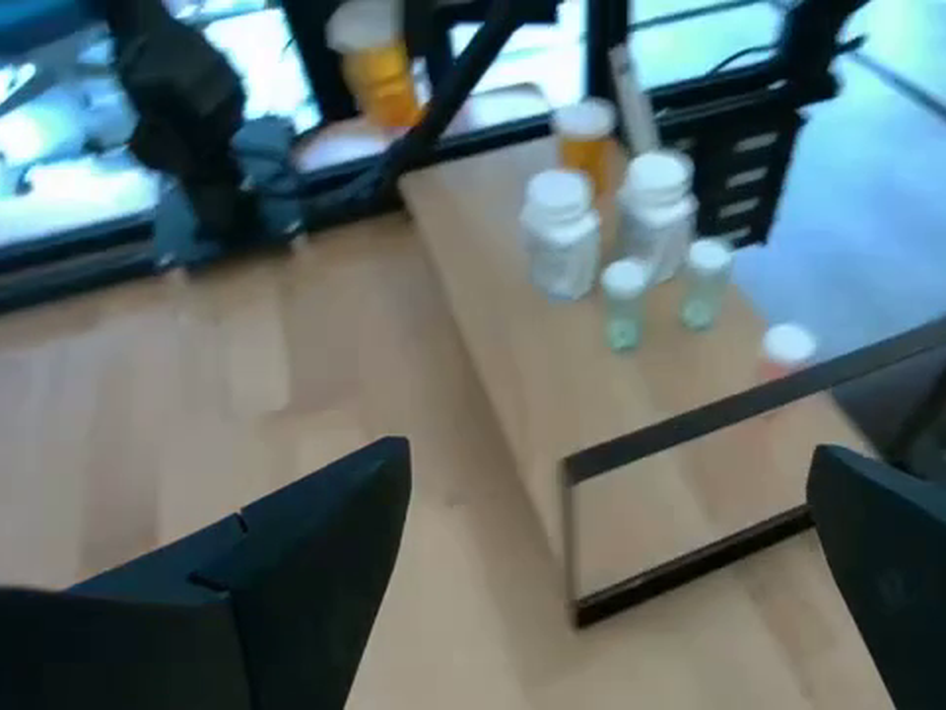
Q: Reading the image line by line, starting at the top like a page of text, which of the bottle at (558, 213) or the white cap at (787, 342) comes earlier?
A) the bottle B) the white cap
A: A) the bottle
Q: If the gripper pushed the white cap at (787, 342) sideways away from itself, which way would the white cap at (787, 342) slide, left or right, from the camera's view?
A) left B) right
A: B) right
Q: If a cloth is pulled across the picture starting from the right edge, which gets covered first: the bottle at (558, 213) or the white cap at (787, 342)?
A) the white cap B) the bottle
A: A) the white cap
